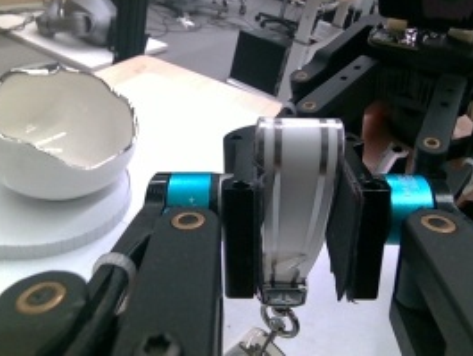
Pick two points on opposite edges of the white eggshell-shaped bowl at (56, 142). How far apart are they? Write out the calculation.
Physical span ≈ 12.3 cm
Opposite edges: (38, 197), (68, 68)
Span in pixels = sqrt((68 - 38)^2 + (197 - 68)^2) = 132 px
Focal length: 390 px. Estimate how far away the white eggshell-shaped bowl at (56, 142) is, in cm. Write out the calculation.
Distance from the camera = focal length * physical span / span in pixels = 390 * 12.3 / 132 = 36.3 cm
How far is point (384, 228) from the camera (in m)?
0.08
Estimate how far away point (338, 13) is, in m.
2.90
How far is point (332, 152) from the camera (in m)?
0.09
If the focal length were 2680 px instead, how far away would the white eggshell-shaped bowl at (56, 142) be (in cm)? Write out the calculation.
Distance from the camera = focal length * physical span / span in pixels = 2680 * 12.3 / 132 = 249.7 cm
